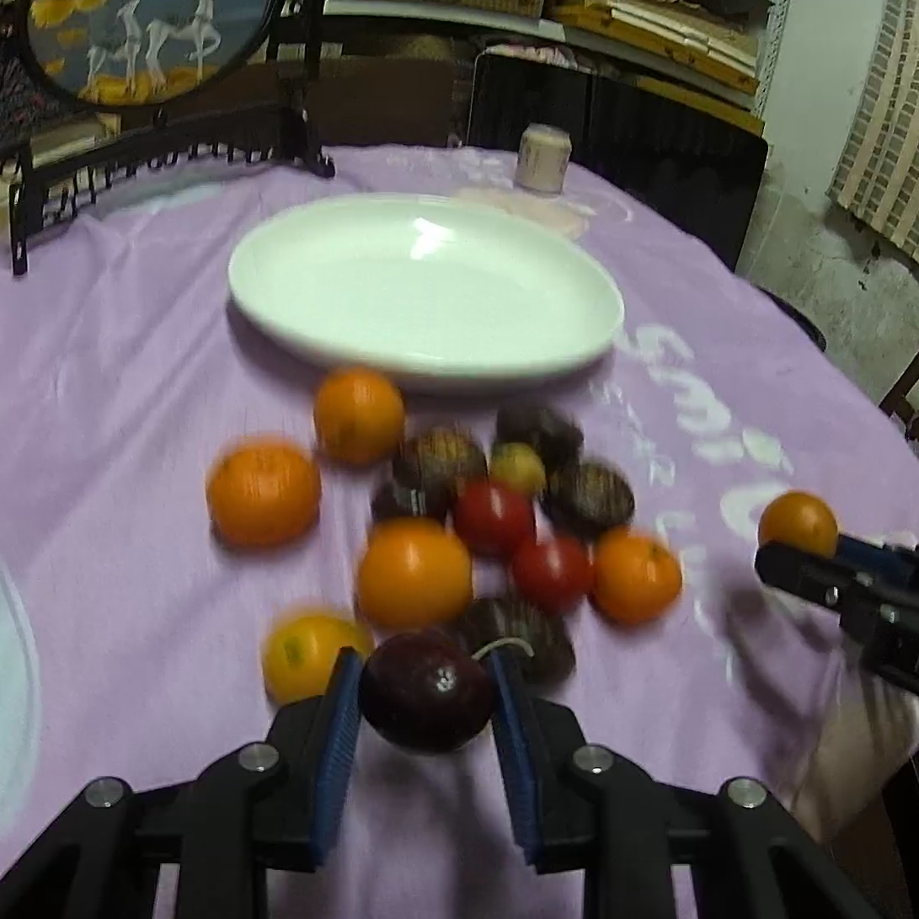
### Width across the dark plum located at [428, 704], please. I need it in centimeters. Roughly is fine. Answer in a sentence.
The dark plum located at [428, 704] has a width of 3 centimeters.

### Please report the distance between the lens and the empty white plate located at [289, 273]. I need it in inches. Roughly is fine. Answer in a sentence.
Measured from the camera, the empty white plate located at [289, 273] is 13 inches away.

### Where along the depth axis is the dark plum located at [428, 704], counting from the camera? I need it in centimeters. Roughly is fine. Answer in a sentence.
From where the picture was taken, the dark plum located at [428, 704] is about 10 centimeters away.

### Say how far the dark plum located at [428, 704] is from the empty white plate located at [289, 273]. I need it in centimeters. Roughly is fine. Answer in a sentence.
As the crow flies, the dark plum located at [428, 704] to the empty white plate located at [289, 273] is 32 centimeters.

